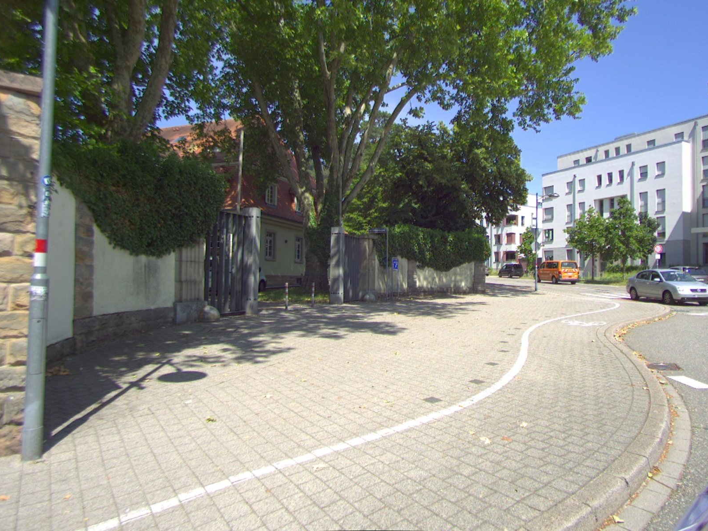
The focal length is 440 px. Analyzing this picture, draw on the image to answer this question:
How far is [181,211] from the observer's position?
9909 mm

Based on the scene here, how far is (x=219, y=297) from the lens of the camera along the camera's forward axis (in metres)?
11.9

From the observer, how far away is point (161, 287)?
9.75 m

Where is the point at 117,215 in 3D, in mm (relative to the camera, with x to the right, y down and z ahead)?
(-4319, -890, 8250)

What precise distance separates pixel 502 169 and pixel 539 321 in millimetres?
17046

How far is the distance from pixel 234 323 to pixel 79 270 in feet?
12.6

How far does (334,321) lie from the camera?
11080 mm

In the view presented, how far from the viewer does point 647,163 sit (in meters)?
46.9

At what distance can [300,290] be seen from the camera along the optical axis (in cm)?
2109

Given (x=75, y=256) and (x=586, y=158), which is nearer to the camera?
(x=75, y=256)

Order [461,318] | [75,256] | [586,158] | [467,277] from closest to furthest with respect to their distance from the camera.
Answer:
[75,256], [461,318], [467,277], [586,158]

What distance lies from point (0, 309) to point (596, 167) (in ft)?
197

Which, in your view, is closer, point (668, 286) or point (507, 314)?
point (507, 314)

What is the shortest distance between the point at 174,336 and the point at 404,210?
63.1 feet

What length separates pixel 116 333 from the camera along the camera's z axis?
827 centimetres

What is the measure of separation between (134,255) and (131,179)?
145cm

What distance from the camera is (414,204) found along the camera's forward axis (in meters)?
26.9

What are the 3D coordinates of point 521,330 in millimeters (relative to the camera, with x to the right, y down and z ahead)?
(3701, 1381, 9570)

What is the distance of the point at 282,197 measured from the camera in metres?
33.3

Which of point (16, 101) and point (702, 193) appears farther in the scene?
point (702, 193)

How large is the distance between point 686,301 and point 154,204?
2065 cm

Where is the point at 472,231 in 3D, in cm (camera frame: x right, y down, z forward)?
(658, -182, 2404)

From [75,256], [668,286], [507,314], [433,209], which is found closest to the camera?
[75,256]
